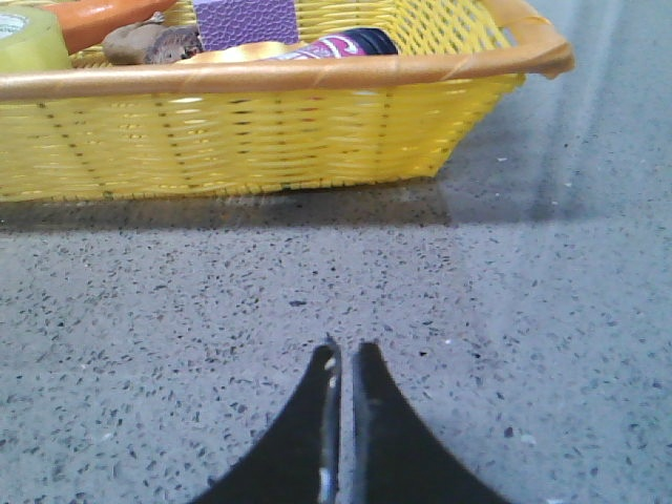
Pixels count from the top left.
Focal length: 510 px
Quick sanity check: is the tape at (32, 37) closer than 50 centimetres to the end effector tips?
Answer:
Yes.
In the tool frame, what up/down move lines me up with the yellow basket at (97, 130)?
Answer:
4.1 centimetres up.
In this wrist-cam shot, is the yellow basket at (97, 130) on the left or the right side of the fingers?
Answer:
Left.
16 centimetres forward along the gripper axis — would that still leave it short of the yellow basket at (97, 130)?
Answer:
No.
